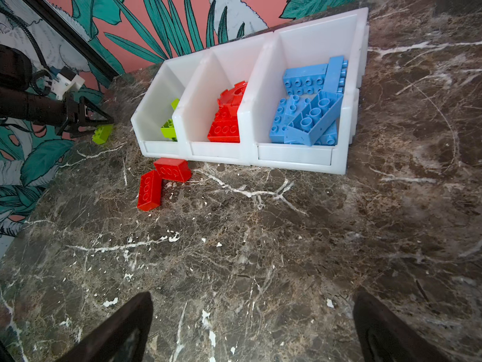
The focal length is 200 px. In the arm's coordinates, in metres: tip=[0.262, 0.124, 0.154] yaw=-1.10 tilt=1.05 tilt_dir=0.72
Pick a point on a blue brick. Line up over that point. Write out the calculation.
Blue brick: pixel (302, 79)
Where the gripper would land: (305, 309)
Error right in the image: about 0.045 m
Error up in the image: about 0.276 m
Image right, in the arm's axes = (cos(yaw), sin(yaw)) = (cos(-1.10), sin(-1.10)) = (0.454, -0.891)
Image up, in the arm's axes = (-sin(yaw), cos(yaw)) = (0.891, 0.454)
Move = error right * image right + error up * image up = 0.045 * (0.454, -0.891) + 0.276 * (0.891, 0.454) = (0.266, 0.085) m
Target = tip + move = (0.262, 0.124) + (0.266, 0.085) = (0.528, 0.209) m
Distance to move = sqrt(0.266^2 + 0.085^2) = 0.279 m
Lined up before the move (within 0.02 m)? 0.279 >= 0.02, so no
